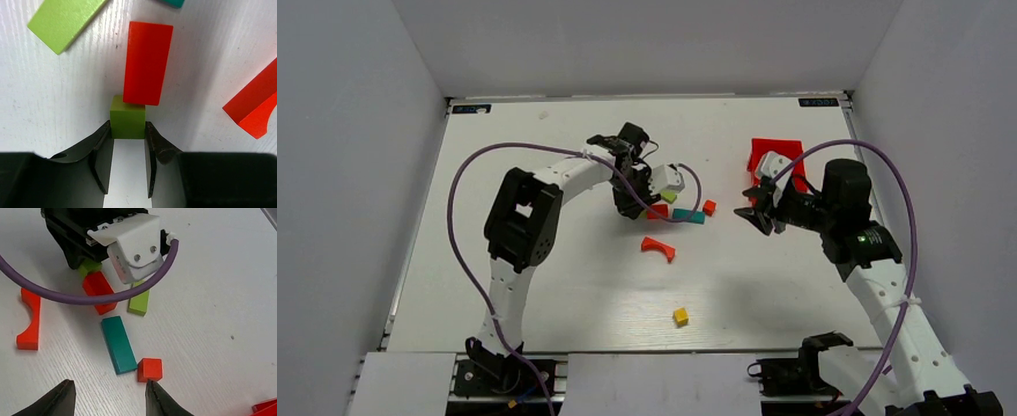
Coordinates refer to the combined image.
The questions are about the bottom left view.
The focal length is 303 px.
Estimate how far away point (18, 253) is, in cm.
41.3
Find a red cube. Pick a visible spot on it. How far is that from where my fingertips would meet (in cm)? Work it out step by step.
Where the fingertips would meet: pixel (110, 387), depth ≈ 14.9 cm
Red cube: pixel (150, 369), depth ≈ 37.4 cm
Ahead = object depth − fingertip depth = 37.4 − 14.9 = 22.5 cm
Right of the fingertips ≈ 4.0 cm
Down from the fingertips ≈ 0.2 cm
Straight-line distance = √(ahead² + right² + down²) = √(22.5² + 4.0² + 0.2²) = 22.9 cm
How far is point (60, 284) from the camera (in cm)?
41.3
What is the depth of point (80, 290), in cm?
41.7
